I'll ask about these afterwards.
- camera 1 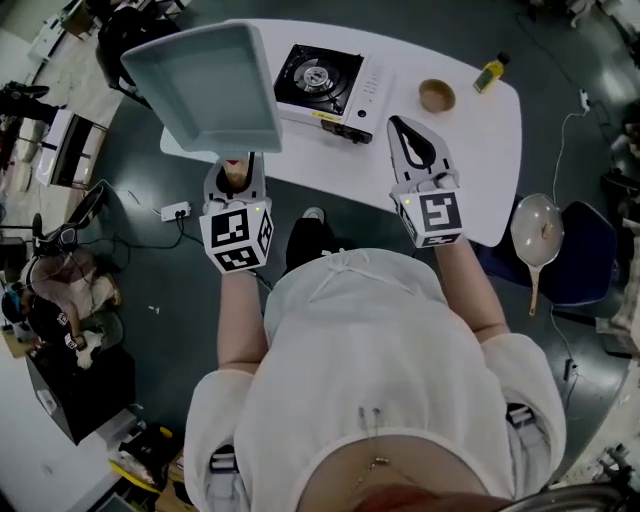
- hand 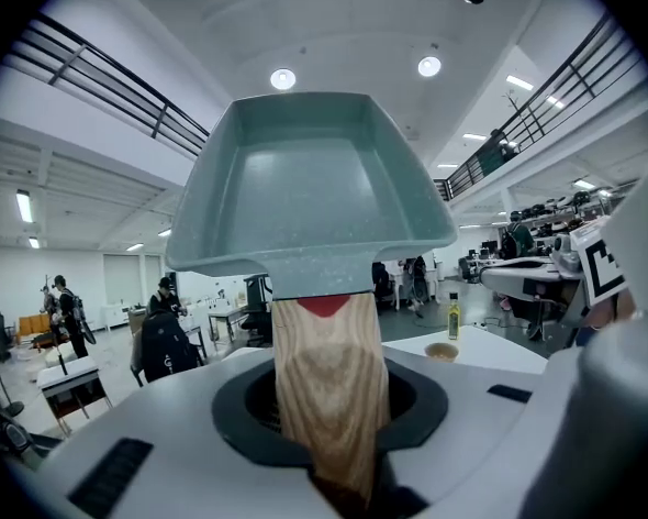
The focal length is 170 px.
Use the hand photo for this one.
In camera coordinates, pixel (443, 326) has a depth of 7.0 feet.
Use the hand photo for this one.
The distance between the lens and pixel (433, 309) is 9.5 feet.
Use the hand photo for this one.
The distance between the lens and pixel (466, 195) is 12.2 feet.
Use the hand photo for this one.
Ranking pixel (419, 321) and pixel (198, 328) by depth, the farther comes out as pixel (419, 321).
